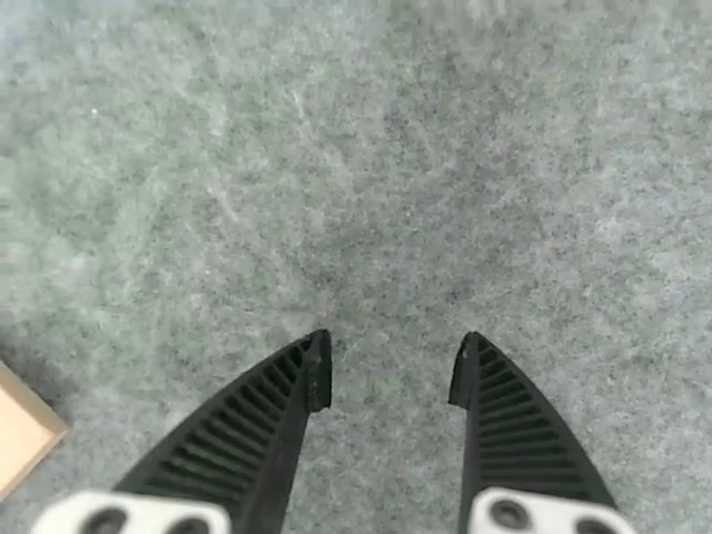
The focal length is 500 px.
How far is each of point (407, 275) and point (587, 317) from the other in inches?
2.18

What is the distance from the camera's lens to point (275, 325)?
5.72 inches

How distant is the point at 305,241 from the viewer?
0.481ft

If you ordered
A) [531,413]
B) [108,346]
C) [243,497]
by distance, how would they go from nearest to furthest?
[243,497] → [531,413] → [108,346]

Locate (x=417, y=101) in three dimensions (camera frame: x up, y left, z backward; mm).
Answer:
(47, -20, -150)

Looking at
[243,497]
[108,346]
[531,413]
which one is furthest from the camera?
[108,346]

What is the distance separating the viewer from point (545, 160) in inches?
5.97

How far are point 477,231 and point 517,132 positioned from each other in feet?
0.105

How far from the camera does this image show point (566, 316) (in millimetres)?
151

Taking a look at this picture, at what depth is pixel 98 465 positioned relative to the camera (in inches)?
5.58

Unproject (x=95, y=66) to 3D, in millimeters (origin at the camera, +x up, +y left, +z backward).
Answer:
(55, 72, -144)

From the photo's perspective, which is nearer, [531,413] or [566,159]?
[531,413]

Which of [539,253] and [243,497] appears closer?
[243,497]

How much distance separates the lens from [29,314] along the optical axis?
0.142 meters

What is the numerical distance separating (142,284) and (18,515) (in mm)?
73

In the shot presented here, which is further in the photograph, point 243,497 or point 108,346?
point 108,346

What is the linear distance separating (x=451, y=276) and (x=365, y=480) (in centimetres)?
6.4

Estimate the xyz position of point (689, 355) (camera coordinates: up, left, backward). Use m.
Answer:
(-0.028, -0.102, -0.153)

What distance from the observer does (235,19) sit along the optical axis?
5.75 inches

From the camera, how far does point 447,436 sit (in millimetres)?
148

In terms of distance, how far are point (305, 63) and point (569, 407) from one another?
0.127m

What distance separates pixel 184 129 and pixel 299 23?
0.045 metres

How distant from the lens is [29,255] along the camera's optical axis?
0.467 feet
